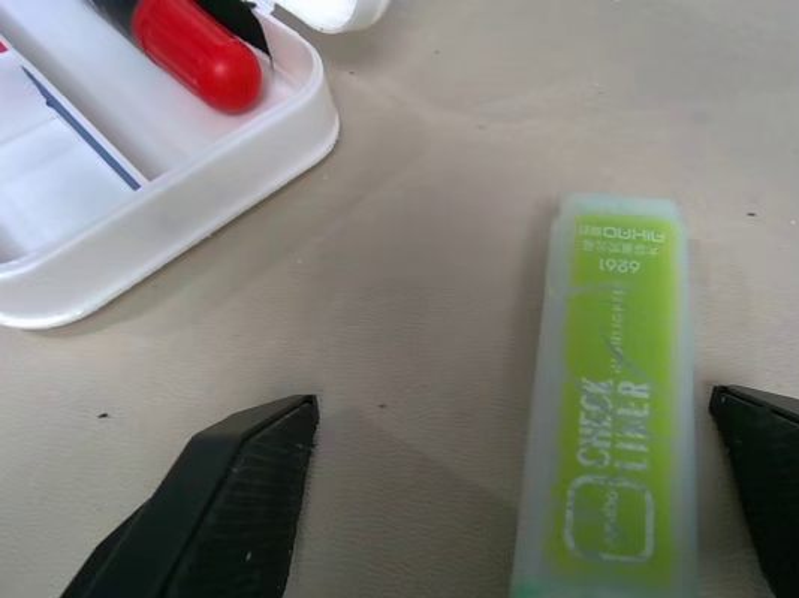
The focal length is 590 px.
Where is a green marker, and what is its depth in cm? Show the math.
Pixel: (617, 465)
Edge pixels: (525, 456), (693, 456)
Size in the image = 693 - 525 = 168 px
True size: about 2.4 cm
Distance from the camera = focal length * true size / size in the image = 590 * 2.4 / 168 = 8.4 cm
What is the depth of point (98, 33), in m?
0.154
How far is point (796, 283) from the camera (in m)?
0.116
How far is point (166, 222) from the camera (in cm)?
11.2
